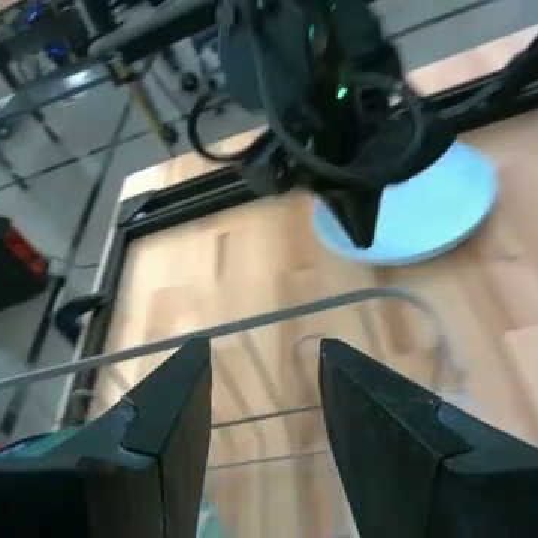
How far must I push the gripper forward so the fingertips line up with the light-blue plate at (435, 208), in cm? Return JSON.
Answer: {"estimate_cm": 38.9}
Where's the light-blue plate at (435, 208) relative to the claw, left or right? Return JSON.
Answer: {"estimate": "right"}
